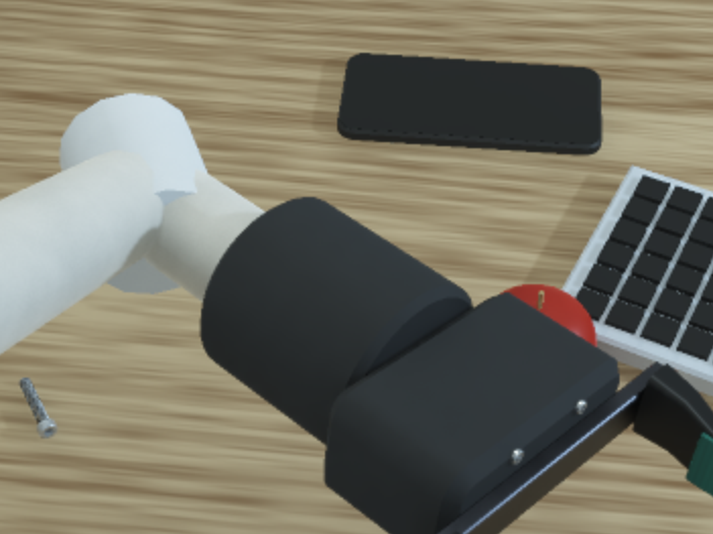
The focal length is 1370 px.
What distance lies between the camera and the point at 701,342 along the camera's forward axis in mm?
672

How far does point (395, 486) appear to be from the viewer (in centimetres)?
41.6

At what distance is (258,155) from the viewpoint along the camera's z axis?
79.3 centimetres

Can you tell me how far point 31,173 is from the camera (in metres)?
0.78

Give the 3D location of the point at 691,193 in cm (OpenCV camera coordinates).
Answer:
(18.4, -4.0, 74.4)

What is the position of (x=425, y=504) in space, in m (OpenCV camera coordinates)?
(0.021, 0.072, 0.409)

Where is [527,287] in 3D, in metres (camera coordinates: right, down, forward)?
(0.081, 0.010, 0.650)

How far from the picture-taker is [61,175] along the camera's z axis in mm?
471

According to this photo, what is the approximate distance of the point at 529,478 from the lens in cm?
42.2

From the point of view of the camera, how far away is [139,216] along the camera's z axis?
48.3 cm

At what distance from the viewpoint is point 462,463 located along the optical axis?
0.41 metres

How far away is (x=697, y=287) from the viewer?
69.7 centimetres
